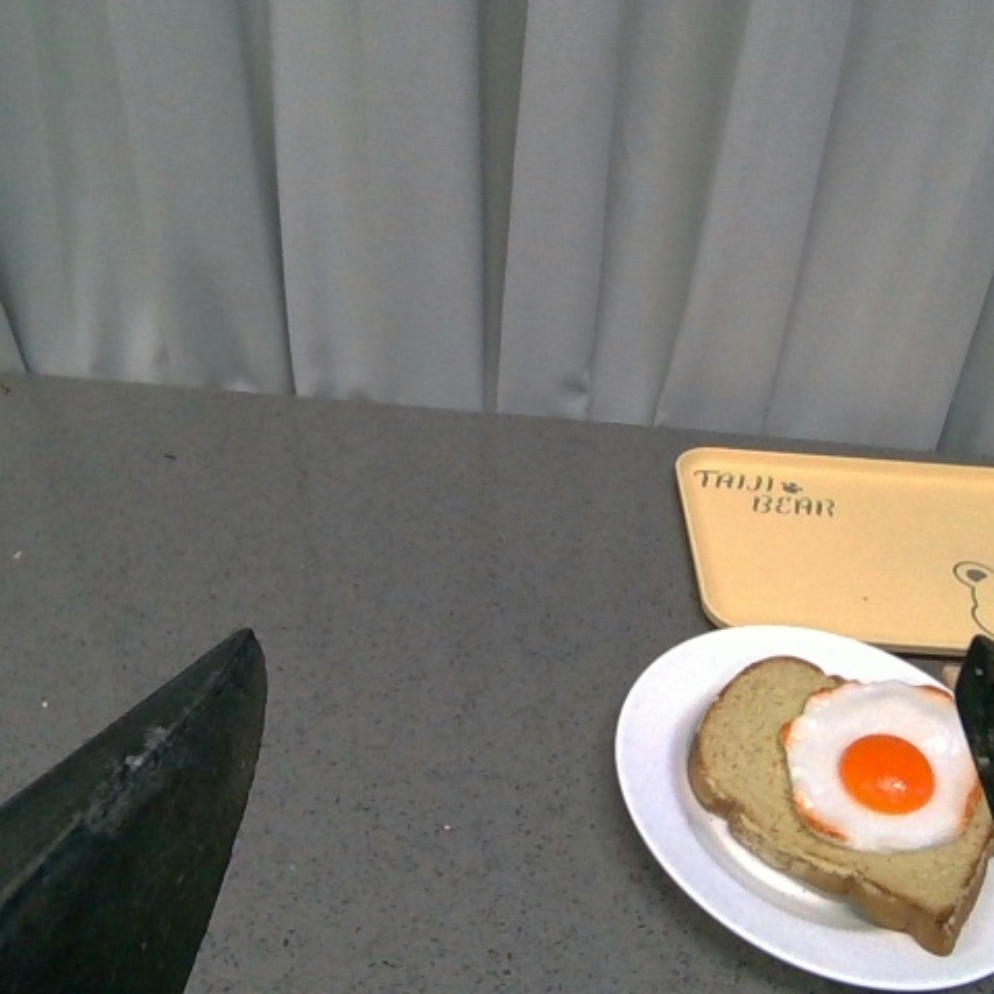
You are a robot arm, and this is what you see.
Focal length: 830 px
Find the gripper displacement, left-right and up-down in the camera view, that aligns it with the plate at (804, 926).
0.104 m right, 0.253 m down
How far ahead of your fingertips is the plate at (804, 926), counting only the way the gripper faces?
0.129 m
